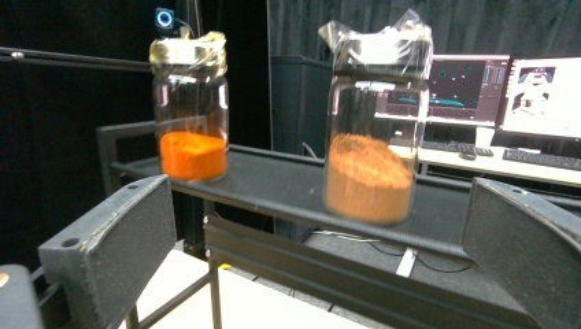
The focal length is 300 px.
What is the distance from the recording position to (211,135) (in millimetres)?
217

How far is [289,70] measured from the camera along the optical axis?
159.8cm

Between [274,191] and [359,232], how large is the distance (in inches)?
2.66

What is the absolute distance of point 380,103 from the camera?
147 millimetres

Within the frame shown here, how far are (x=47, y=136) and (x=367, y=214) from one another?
116.5 centimetres

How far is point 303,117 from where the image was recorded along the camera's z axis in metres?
1.706

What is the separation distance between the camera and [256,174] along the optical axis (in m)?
0.229

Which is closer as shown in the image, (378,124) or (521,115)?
(378,124)

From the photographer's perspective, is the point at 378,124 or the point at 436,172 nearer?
the point at 378,124

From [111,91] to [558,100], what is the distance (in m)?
1.978

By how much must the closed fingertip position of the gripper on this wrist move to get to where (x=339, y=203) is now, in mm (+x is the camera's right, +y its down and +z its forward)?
(16, 14, 44)

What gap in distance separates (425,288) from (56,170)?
46.50 inches

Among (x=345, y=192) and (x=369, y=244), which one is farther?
(x=369, y=244)

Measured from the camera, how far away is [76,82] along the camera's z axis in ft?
3.317

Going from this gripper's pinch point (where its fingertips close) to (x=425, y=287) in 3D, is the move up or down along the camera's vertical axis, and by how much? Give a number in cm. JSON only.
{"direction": "down", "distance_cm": 9.3}

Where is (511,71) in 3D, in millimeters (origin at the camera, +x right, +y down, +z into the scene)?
(1144, -479, 1530)

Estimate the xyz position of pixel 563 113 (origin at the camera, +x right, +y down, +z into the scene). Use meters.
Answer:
(1.292, -0.243, 1.400)

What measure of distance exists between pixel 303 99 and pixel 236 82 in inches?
16.81

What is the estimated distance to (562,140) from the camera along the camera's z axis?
145.4 centimetres

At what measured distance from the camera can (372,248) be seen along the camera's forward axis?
197.9 cm

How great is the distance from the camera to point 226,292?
469 mm

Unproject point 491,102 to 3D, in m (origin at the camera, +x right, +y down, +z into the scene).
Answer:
(1.078, -0.335, 1.590)

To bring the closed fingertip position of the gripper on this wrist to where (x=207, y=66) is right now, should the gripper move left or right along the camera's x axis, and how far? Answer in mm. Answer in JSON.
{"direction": "left", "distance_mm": 70}

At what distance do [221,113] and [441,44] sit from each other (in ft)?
6.522

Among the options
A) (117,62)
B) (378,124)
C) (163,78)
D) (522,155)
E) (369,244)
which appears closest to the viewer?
(378,124)

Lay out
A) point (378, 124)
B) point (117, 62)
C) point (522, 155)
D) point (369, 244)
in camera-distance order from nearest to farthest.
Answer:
point (378, 124) → point (117, 62) → point (522, 155) → point (369, 244)

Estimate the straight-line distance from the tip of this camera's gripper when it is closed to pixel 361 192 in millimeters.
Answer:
45
